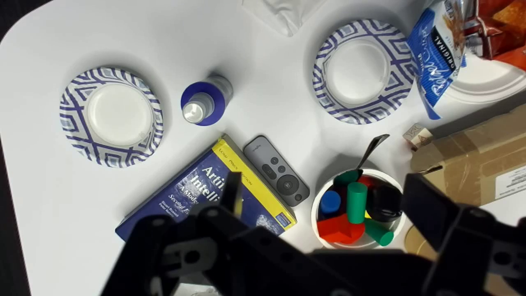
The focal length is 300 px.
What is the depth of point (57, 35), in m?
0.446
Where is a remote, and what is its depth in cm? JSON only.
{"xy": [260, 151], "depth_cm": 49.9}
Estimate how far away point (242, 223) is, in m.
0.109
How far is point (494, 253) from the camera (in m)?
0.113
